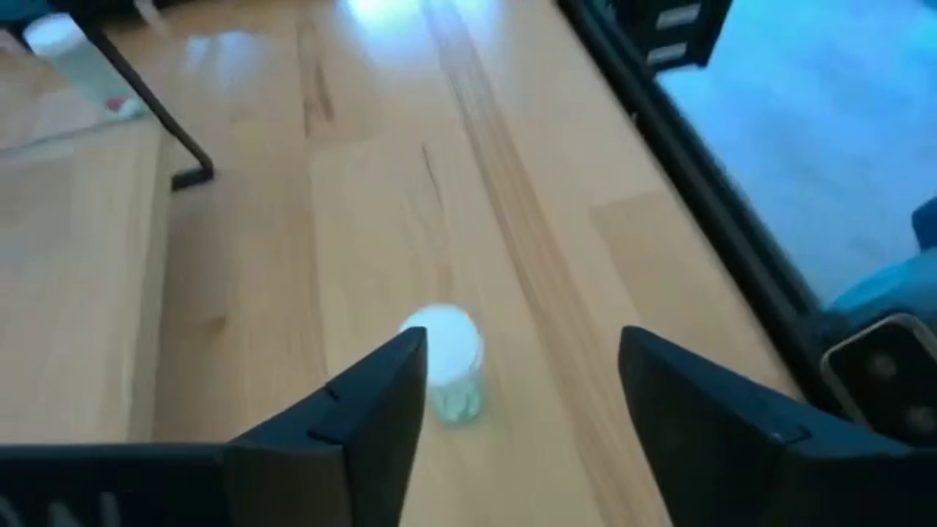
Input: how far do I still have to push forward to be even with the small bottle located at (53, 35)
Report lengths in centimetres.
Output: Approximately 18.9cm
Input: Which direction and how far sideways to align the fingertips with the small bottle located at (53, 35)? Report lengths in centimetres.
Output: 24.1cm left
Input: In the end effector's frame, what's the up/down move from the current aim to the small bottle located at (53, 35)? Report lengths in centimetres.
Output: 8.7cm up
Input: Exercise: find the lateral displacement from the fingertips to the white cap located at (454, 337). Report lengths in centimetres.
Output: 1.6cm left
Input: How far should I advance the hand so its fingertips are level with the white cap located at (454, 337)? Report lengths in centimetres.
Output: Approximately 3.6cm
